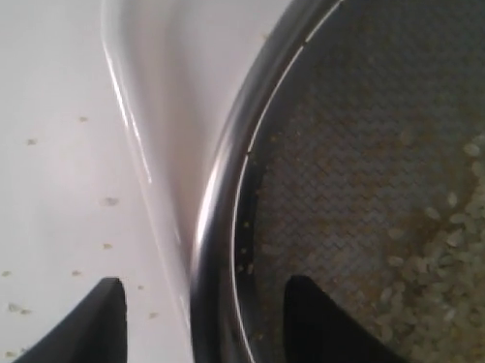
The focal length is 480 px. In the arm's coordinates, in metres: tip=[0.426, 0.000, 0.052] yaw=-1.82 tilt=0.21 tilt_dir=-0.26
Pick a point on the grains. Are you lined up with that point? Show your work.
Grains: at (465, 265)
Going straight down, the gripper lands at: (202, 288)
Gap right in the picture ≈ 0.076 m
Gap up in the picture ≈ 0.006 m
Picture right, in the arm's axes = (cos(yaw), sin(yaw)) = (cos(-1.82), sin(-1.82)) = (-0.247, -0.969)
Picture up, in the arm's axes = (-sin(yaw), cos(yaw)) = (0.969, -0.247)
Move = gap right × picture right + gap up × picture up = 0.076 × (-0.247, -0.969) + 0.006 × (0.969, -0.247) = (-0.013, -0.075) m
New position = tip + move = (0.426, 0.000) + (-0.013, -0.075) = (0.413, -0.075) m
Distance to move = √((-0.013)² + (-0.075)²) = 0.076 m
Lined up (within 0.02 m)? 0.076 ≥ 0.02, so no
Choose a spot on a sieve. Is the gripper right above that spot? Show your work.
Sieve: at (223, 225)
Going straight down, the gripper lands at: (202, 288)
Gap right in the picture ≈ 0.006 m
Gap up in the picture ≈ 0.018 m
Picture right, in the arm's axes = (cos(yaw), sin(yaw)) = (cos(-1.82), sin(-1.82)) = (-0.247, -0.969)
Picture up, in the arm's axes = (-sin(yaw), cos(yaw)) = (0.969, -0.247)
Move = gap right × picture right + gap up × picture up = 0.006 × (-0.247, -0.969) + 0.018 × (0.969, -0.247) = (0.016, -0.010) m
New position = tip + move = (0.426, 0.000) + (0.016, -0.010) = (0.442, -0.010) m
Distance to move = √(0.016² + (-0.010)²) = 0.019 m
Lined up (within 0.02 m)? 0.019 < 0.02, so yes
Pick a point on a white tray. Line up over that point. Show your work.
White tray: at (145, 80)
Going straight down, the gripper lands at: (202, 288)
Gap right in the picture ≈ -0.017 m
Gap up in the picture ≈ 0.060 m
Picture right, in the arm's axes = (cos(yaw), sin(yaw)) = (cos(-1.82), sin(-1.82)) = (-0.247, -0.969)
Picture up, in the arm's axes = (-sin(yaw), cos(yaw)) = (0.969, -0.247)
Move = gap right × picture right + gap up × picture up = -0.017 × (-0.247, -0.969) + 0.060 × (0.969, -0.247) = (0.062, 0.002) m
New position = tip + move = (0.426, 0.000) + (0.062, 0.002) = (0.488, 0.002) m
Distance to move = √(0.062² + 0.002²) = 0.062 m
Lined up before the move (within 0.02 m)? 0.062 ≥ 0.02, so no
